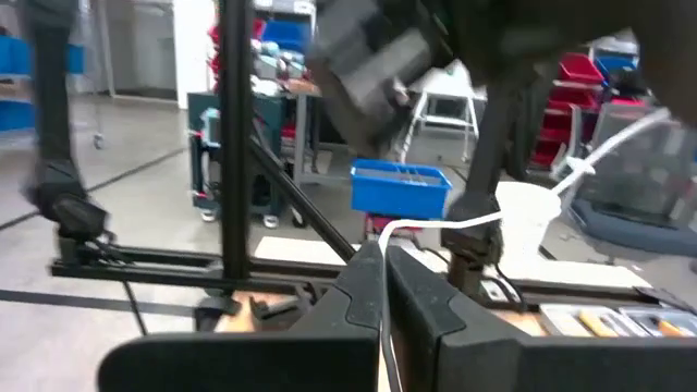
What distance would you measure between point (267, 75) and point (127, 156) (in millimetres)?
2284

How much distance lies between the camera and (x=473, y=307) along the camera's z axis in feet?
0.215

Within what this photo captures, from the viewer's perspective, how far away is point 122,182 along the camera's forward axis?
2.924 m

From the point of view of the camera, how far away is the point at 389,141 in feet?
0.492

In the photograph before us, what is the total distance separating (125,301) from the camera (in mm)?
1588

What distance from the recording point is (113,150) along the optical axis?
145.78 inches

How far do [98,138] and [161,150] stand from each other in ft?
2.399

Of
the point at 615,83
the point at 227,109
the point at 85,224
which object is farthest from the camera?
the point at 615,83

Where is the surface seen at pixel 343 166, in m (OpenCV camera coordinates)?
(-0.055, -0.262, 2.900)

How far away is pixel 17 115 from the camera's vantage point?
10.480ft

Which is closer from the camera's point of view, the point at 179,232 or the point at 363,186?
the point at 363,186

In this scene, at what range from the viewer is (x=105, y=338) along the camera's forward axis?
1.370m

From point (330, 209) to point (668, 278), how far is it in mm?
2341

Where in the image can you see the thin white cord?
(437,224)

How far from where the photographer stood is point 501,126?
0.485 metres

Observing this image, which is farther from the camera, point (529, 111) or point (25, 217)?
point (529, 111)

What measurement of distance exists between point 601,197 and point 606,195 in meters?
0.027

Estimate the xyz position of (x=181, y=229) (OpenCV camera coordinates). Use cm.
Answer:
(-109.1, 20.2, 226.7)
